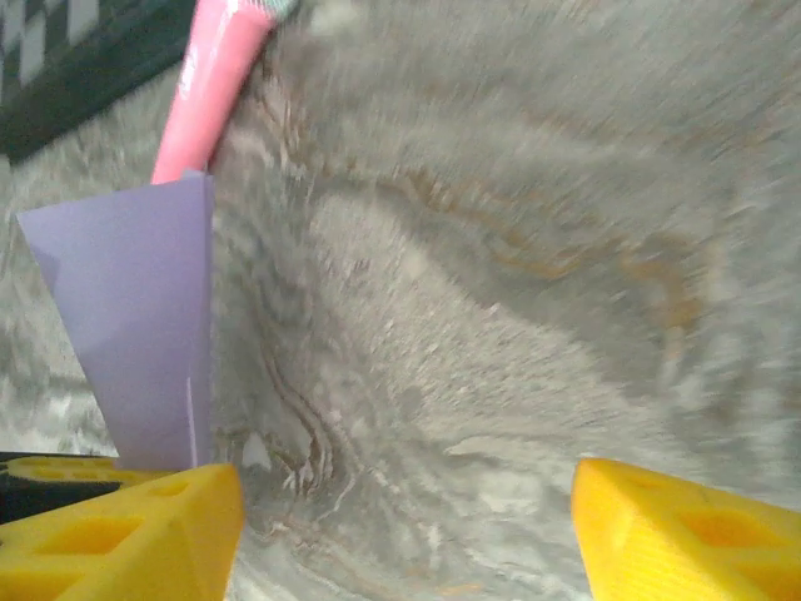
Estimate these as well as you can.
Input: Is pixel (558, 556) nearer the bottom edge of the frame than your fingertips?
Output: yes
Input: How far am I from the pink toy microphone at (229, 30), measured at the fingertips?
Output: around 23.6 cm
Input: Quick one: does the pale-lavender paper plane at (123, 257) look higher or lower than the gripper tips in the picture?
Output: higher
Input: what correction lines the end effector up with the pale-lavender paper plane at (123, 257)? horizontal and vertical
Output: 10.8 cm left; 0.7 cm up
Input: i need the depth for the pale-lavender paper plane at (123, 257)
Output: around 18.7 cm
